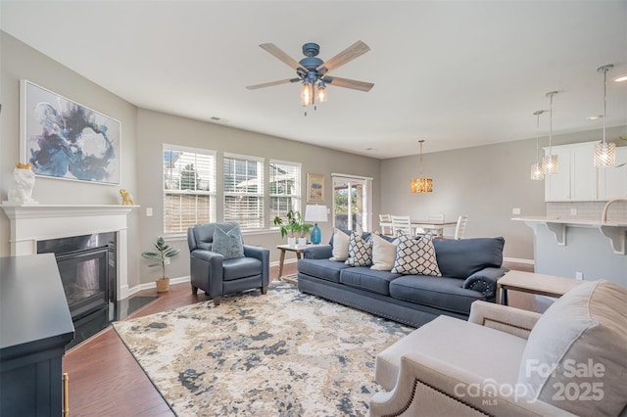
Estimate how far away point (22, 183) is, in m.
2.475
